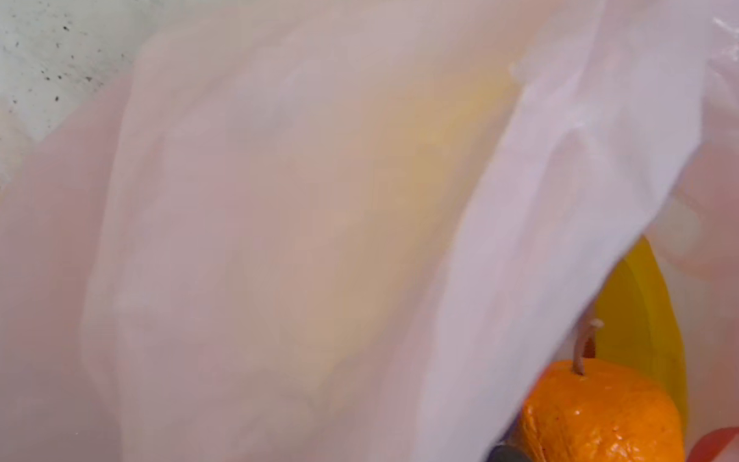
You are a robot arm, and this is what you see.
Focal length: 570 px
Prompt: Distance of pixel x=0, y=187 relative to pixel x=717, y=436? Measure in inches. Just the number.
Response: 10.7

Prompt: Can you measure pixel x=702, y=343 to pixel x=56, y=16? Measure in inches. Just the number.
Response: 11.1

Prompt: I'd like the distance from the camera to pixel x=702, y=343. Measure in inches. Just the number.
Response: 11.1

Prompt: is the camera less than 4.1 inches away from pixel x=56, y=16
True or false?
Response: False

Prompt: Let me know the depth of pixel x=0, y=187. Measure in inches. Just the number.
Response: 5.6

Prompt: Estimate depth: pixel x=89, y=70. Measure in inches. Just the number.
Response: 6.6

